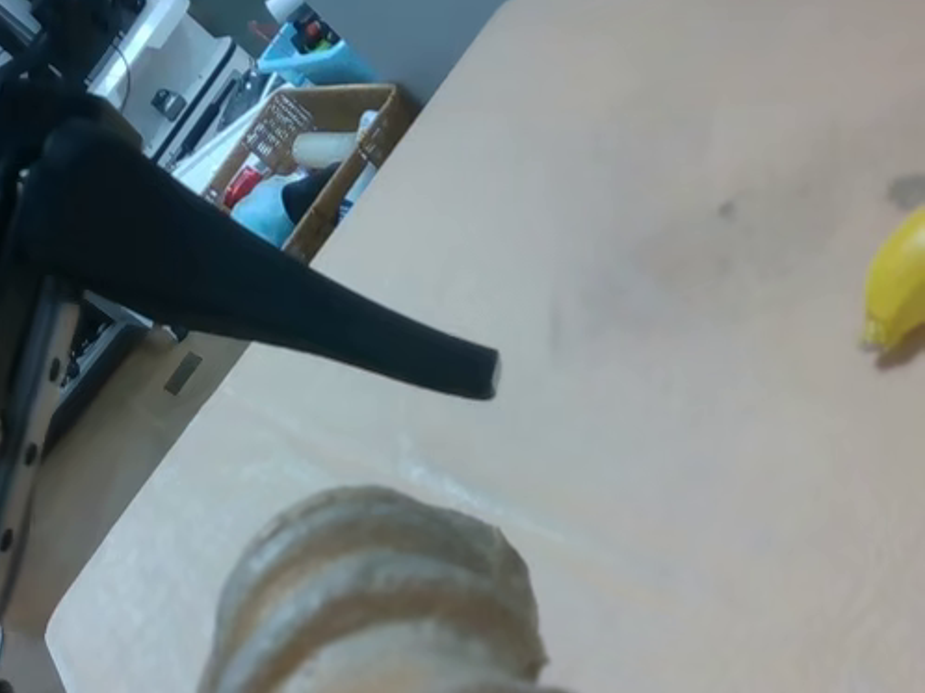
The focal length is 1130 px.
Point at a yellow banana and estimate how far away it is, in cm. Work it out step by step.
Location: (898, 279)
Endpoints: (893, 233), (893, 350)
Apparent size = 350 − 233 = 117 px
True size ≈ 4.1 cm
Depth = focal length × true size / apparent size = 1130 × 4.1 / 117 = 39.6 cm
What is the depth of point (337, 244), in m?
0.767
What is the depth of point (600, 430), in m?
0.491
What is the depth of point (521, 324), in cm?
57.1
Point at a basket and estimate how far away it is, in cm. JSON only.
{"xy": [288, 134], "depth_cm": 146.6}
